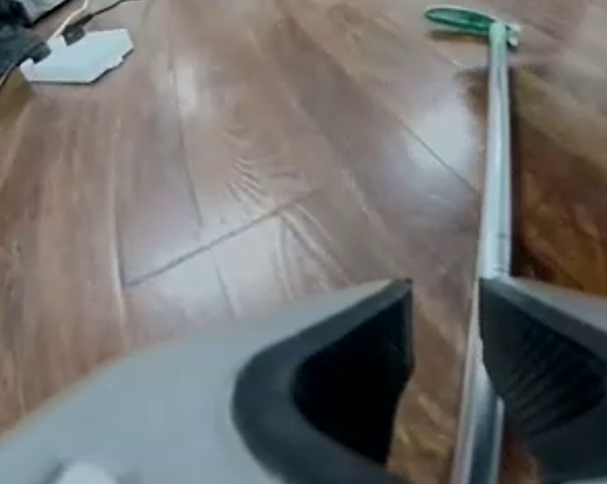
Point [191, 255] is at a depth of 10 inches.
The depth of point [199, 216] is 11 inches.
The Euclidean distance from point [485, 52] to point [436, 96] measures 5 inches.
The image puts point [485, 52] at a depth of 11 inches.
